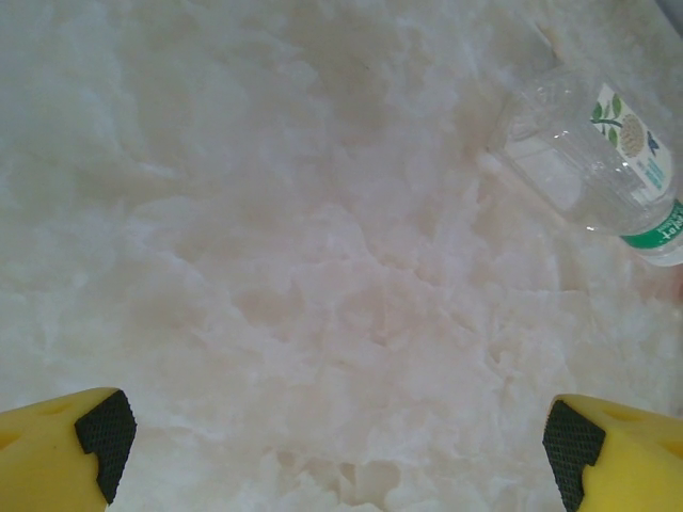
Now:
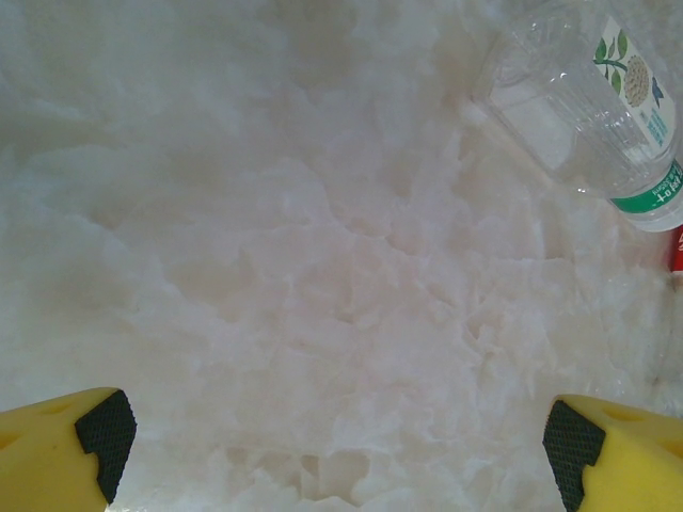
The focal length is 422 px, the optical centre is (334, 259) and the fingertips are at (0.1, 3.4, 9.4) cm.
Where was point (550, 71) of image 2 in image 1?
[555, 128]
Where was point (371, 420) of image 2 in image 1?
[402, 434]
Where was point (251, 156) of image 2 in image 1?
[301, 203]
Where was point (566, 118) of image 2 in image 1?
[571, 167]
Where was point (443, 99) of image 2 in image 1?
[462, 152]
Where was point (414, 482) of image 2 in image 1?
[442, 495]
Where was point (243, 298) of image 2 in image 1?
[294, 321]
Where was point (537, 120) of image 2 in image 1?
[546, 168]
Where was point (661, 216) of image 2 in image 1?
[669, 251]
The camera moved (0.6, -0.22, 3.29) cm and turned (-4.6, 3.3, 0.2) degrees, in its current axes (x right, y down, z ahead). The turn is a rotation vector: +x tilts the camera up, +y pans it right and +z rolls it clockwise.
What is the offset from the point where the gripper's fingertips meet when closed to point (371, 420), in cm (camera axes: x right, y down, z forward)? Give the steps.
In image 1: (402, 434)
Lens distortion: small
With the camera's turn undone = (402, 434) rotated by (4.6, -3.3, -0.2) degrees = (376, 394)
Disparity in y = 394 − 420 = -26 px
Pixels from centre = 394 − 259 = 135 px
Depth = (focal length × move down − pixels from centre × move ahead) ÷ disparity = (422 × (-0.22) − 135 × 3.29) ÷ (-26) = (-92.84 − 444.15) ÷ (-26) = -536.99 ÷ (-26) = 20.7 cm
Right of the camera = (x − centre x) × depth ÷ focal length = (371 − 334) × 20.7 ÷ 422 = 1.8 cm
Down from the camera = (y − centre y) × depth ÷ focal length = (420 − 259) × 20.7 ÷ 422 = 7.9 cm
From the fingertips = (right, down, depth) − fingertips = (1.8, 7.9, 20.7) − (0.1, 3.4, 9.4) = (1.7, 4.5, 11.3) cm
Would the fingertips close on that exact spot? no
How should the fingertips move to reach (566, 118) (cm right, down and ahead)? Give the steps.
In image 1: (571, 167)
Lens distortion: small
With the camera's turn undone = (571, 167) rotated by (4.6, -3.3, -0.2) degrees = (544, 133)
Disparity in x = 544 − 566 = -22 px
Pixels from centre = 544 − 334 = 210 px
Depth = (focal length × move right − pixels from centre × move ahead) ÷ disparity = (422 × 0.6 − 210 × 3.29) ÷ (-22) = (253.2 − 690.9) ÷ (-22) = -437.7 ÷ (-22) = 19.9 cm
Right of the camera ≈ 11.1 cm
Down from the camera ≈ -6.7 cm
From the fingertips = (right, down, depth) − fingertips = (11.1, -6.7, 19.9) − (0.1, 3.4, 9.4) = (11.0, -10.1, 10.5) cm
Would the fingertips close on that exact spot? no
